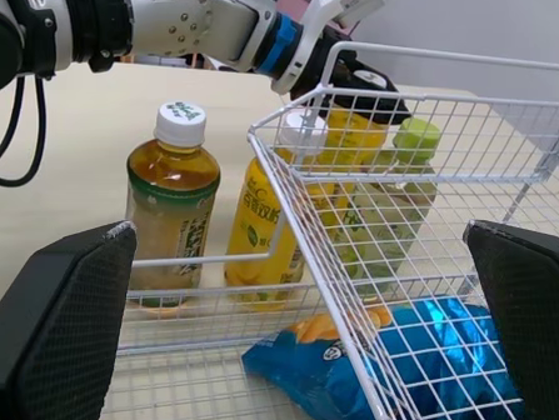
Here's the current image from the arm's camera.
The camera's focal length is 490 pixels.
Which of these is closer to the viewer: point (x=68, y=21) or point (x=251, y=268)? Point (x=68, y=21).
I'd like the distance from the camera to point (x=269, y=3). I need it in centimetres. 35.5 centimeters.
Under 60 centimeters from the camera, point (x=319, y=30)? Yep.
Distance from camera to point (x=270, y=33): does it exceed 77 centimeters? Nope.
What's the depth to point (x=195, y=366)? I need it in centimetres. 32.7 centimeters.
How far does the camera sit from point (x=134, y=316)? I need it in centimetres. 35.0 centimeters.
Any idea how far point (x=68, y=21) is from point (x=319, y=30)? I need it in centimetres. 16.9 centimeters.
